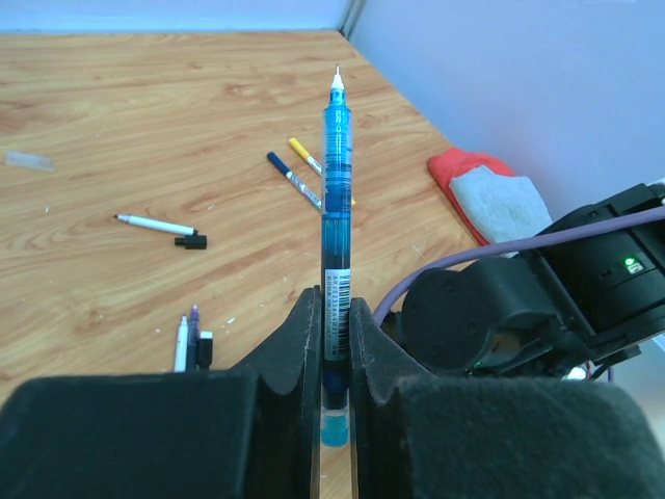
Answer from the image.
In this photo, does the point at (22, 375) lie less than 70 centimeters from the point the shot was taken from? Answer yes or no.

yes

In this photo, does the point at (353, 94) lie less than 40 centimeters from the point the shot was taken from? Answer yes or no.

no

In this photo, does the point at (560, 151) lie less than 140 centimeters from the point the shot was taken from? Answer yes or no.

yes

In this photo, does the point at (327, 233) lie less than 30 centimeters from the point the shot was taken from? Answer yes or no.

yes

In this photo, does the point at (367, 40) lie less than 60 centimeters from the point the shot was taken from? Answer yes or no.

no

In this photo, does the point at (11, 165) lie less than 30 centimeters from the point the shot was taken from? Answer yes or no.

no

